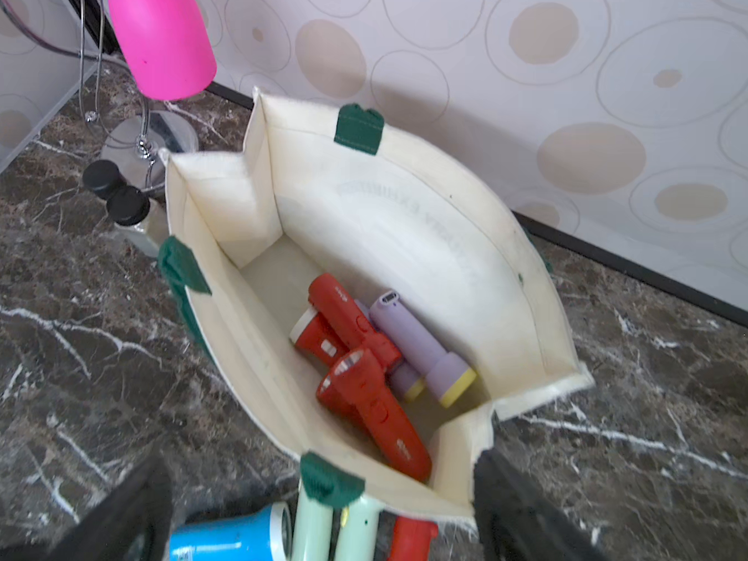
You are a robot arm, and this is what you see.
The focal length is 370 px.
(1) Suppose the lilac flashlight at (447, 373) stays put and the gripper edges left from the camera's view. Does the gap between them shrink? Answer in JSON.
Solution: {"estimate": "no"}
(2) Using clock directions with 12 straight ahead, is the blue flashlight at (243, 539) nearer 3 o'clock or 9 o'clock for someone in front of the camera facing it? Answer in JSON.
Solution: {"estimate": "3 o'clock"}
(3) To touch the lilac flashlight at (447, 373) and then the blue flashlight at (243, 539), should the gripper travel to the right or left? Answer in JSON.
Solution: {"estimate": "left"}
